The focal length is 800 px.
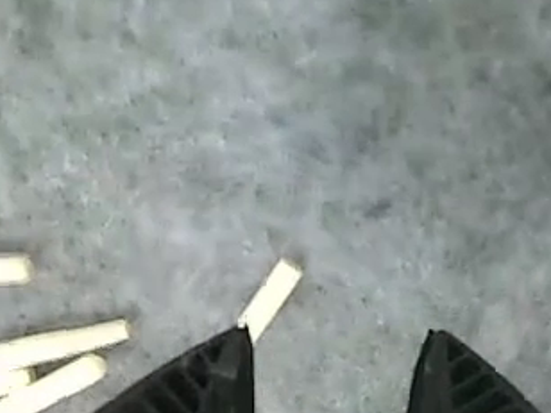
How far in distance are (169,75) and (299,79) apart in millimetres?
26

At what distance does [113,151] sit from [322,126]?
44 millimetres

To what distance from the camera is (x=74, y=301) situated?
0.175 meters

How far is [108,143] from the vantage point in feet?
0.552

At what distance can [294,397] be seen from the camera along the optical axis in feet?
0.567

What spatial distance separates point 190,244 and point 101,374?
0.112 feet

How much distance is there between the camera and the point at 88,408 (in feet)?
0.587

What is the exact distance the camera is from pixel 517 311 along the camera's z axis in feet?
0.535

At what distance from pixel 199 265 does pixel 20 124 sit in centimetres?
4.7

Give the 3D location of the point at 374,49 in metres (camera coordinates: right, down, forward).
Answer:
(0.020, -0.031, 0.159)

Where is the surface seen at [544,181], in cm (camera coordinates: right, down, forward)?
(5.4, -0.5, 15.9)

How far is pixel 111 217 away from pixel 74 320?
0.081 feet

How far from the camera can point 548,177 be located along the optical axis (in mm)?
158

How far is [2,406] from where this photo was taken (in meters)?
0.177

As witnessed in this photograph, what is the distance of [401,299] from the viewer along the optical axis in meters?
0.166

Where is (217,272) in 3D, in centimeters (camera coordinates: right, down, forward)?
(-1.2, 1.4, 17.0)

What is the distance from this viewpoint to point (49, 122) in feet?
0.554
